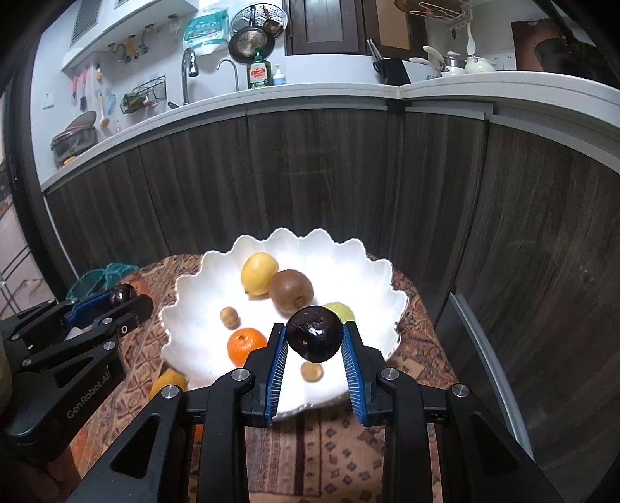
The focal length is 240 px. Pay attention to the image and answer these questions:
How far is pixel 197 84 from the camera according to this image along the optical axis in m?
0.847

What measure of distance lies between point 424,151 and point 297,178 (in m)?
0.371

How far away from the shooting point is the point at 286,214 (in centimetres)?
74.4

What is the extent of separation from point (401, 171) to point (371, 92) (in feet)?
0.834

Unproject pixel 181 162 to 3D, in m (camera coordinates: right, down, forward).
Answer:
(-0.415, -0.327, 0.621)

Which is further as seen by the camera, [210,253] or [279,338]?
[210,253]

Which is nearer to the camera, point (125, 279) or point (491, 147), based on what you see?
point (491, 147)

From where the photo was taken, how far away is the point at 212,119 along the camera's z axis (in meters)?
0.549

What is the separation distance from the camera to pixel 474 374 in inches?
12.54

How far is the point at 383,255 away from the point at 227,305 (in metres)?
0.644

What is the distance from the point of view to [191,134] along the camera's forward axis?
56.9cm

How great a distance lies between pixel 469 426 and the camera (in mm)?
45

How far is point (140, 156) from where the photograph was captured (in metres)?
0.585

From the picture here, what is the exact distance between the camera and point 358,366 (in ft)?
0.269

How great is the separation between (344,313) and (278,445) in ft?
0.512

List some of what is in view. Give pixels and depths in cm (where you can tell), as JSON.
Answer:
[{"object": "white scalloped bowl", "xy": [193, 309], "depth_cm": 28.4}, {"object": "brown kiwi", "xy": [290, 294], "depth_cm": 28.6}, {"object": "yellow lemon", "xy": [259, 273], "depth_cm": 31.7}, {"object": "green fruit", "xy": [343, 310]}]

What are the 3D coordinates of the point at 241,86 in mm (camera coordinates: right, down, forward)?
(-335, -837, 843)

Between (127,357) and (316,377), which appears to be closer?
(316,377)
